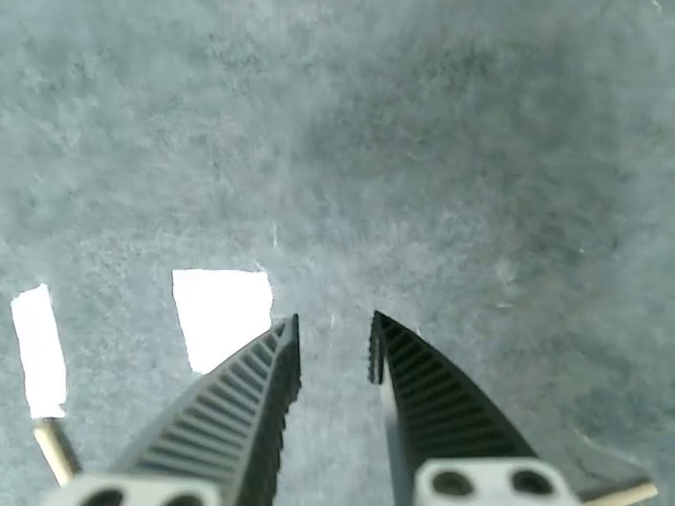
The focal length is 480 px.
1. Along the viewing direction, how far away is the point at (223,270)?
17.7 cm.
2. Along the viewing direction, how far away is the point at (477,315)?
18.1 cm.
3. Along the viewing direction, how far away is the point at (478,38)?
15.6 cm.
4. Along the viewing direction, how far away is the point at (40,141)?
16.5 cm.
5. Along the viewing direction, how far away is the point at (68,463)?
19.6 cm.
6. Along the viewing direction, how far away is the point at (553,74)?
15.9 cm.
